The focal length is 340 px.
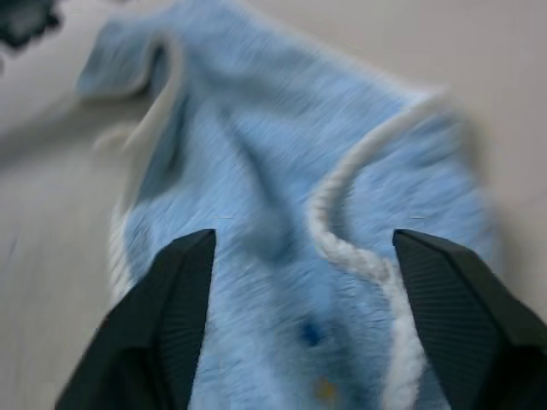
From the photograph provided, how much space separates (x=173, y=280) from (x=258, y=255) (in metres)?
0.065

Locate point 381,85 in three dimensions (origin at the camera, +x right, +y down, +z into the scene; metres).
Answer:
(0.064, -0.068, 0.189)

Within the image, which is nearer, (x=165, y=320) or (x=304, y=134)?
(x=165, y=320)

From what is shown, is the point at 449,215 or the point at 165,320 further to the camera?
the point at 449,215

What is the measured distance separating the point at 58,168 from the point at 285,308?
0.218 m

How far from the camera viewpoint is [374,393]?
0.104 metres

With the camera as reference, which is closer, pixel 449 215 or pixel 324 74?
pixel 449 215

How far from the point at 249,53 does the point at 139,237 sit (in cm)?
16.0

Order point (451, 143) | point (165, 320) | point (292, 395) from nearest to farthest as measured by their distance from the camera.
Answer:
point (165, 320), point (292, 395), point (451, 143)

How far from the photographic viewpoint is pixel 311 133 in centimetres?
17.5

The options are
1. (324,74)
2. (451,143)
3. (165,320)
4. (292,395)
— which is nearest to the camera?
(165,320)

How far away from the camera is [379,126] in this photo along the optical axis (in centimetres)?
16.0

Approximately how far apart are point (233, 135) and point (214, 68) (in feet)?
0.283

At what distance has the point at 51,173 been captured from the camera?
249 millimetres

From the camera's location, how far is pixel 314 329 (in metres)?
0.118

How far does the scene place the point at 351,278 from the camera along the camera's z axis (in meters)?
0.124

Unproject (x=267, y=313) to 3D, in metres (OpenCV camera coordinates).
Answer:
(0.000, 0.038, 0.121)

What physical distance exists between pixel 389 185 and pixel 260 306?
0.072m

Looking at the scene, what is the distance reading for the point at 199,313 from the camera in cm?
8.2

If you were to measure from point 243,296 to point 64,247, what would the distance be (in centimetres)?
13.8

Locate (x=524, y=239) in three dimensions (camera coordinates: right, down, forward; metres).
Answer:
(0.093, 0.012, 0.121)

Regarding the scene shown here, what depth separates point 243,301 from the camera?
123mm

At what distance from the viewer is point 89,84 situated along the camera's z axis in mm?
297
